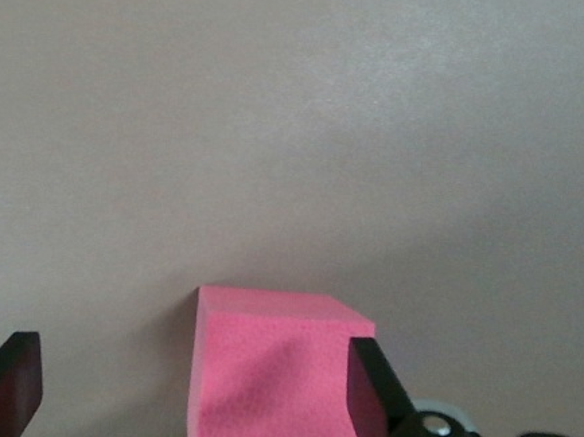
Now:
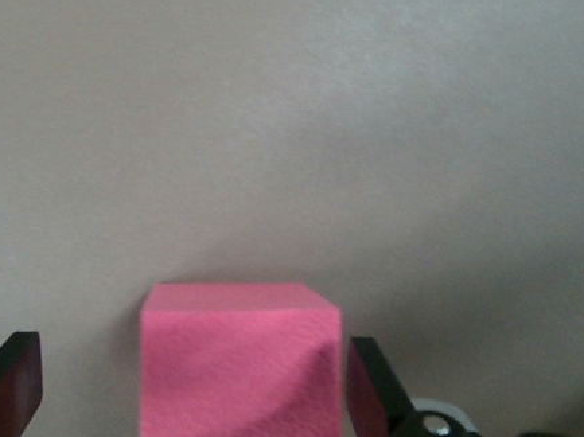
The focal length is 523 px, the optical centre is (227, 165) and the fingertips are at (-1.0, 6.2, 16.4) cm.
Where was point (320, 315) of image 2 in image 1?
[359, 325]
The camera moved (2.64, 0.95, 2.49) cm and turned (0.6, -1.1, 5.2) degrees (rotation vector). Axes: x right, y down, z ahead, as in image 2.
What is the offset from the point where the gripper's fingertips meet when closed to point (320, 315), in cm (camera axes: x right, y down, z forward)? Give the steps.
Match in image 1: (359, 325)
Lens distortion: small
With the camera's turn undone = (359, 325) rotated by (-0.6, 1.1, -5.2) degrees = (385, 319)
Disparity in x = 385 - 320 = 65 px
Pixels from centre = 385 - 227 = 158 px
Depth = (focal length × move right - pixels from centre × move ahead) / disparity = (523 × 2.64 - 158 × 2.49) / 65 = (1380.72 - 393.42) / 65 = 987.3 / 65 = 15.2 cm
Right of the camera = (x - centre x) × depth / focal length = (320 - 227) × 15.2 / 523 = 2.7 cm
Down from the camera = (y - centre y) × depth / focal length = (315 - 165) × 15.2 / 523 = 4.4 cm
From the fingertips = (right, down, depth) - fingertips = (2.7, 4.4, 15.2) - (-1.0, 6.2, 16.4) = (3.7, -1.8, -1.2) cm
Between the fingers? no
